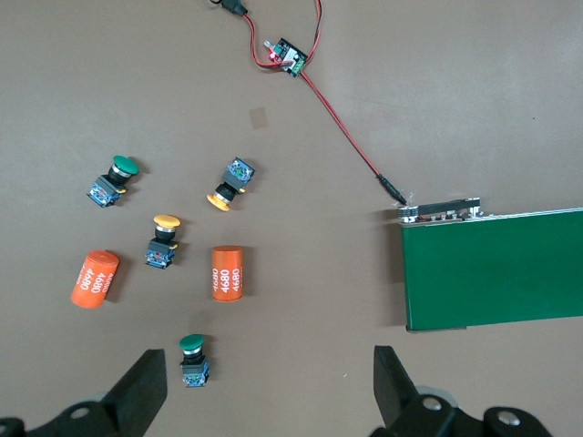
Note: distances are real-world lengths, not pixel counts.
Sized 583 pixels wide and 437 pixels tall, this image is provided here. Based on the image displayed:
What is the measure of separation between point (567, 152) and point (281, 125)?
42.7 cm

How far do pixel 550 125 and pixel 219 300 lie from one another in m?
0.554

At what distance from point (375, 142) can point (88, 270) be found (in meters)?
0.476

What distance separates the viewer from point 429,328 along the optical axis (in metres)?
0.491

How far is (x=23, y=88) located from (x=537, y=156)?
788 mm

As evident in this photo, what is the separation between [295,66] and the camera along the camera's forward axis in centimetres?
50.9

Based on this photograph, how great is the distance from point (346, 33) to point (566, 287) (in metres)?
0.466

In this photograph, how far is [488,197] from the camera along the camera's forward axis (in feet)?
1.743

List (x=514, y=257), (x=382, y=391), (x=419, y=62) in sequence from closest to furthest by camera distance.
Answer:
(x=382, y=391) → (x=514, y=257) → (x=419, y=62)

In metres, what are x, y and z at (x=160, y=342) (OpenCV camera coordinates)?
(-0.226, 0.204, 0.593)

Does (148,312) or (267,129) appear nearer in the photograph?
(267,129)

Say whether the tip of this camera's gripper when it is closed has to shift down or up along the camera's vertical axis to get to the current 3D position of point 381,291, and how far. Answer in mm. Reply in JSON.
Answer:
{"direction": "down", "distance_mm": 48}

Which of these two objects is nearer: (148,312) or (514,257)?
(514,257)

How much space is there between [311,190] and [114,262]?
0.329m

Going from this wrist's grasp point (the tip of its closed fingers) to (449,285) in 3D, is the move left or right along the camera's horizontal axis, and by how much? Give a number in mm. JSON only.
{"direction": "right", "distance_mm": 223}

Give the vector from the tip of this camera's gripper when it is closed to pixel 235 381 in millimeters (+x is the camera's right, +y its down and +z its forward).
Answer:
(-90, 209, 432)

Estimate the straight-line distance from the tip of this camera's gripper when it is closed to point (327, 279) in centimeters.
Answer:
40.5

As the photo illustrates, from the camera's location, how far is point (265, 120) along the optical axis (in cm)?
53.3

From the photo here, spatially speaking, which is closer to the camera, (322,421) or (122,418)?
(122,418)

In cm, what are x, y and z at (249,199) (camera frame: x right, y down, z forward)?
(-7.1, -3.5, 55.2)

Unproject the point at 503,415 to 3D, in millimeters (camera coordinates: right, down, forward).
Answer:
(58, 53, 97)

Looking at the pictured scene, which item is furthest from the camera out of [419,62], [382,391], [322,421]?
[322,421]

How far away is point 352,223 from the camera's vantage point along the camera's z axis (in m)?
0.548

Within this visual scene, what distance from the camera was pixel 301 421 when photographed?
1.968 feet

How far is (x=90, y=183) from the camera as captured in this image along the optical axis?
0.560 metres

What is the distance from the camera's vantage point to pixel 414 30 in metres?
0.502

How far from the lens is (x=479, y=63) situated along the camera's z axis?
1.655 feet
